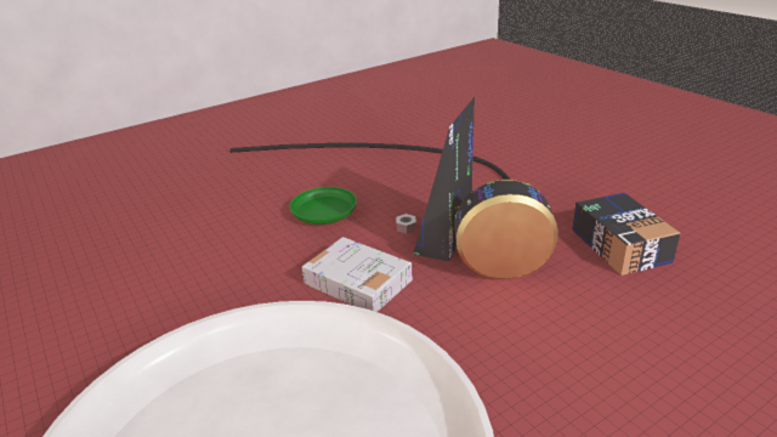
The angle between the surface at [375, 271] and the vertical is 90°.
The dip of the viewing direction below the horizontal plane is 31°.
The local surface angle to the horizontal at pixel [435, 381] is 35°.
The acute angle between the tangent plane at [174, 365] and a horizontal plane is 30°.
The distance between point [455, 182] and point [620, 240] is 150 millimetres.
